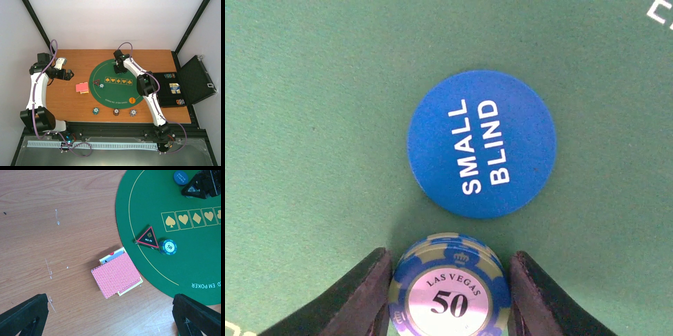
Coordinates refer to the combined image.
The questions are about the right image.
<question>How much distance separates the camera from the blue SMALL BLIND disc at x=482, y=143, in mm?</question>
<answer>~89 mm</answer>
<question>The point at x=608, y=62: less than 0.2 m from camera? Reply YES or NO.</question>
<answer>YES</answer>
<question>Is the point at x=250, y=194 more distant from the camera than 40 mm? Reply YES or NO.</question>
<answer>YES</answer>
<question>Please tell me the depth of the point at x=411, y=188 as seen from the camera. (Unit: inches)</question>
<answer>~3.8 in</answer>
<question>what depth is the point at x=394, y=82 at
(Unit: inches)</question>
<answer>~3.6 in</answer>
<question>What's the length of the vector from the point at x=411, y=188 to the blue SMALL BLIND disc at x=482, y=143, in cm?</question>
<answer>~2.9 cm</answer>
